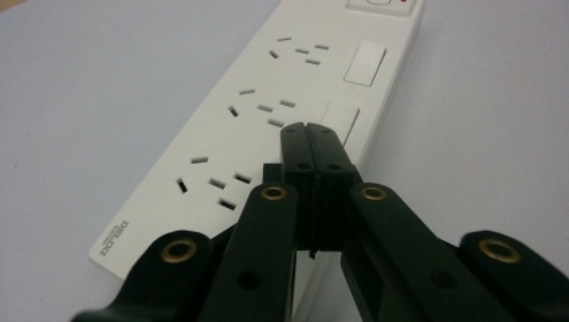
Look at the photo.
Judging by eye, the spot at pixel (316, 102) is 139mm from the camera.
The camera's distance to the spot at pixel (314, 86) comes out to 145mm.
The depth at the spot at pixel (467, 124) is 149mm.
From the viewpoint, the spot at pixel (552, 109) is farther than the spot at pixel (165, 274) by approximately 93mm.
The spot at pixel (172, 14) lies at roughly 249mm from the camera.
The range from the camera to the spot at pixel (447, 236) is 121mm.
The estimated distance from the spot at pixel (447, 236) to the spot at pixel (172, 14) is 261mm.
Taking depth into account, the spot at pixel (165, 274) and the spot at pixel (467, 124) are 156mm apart.
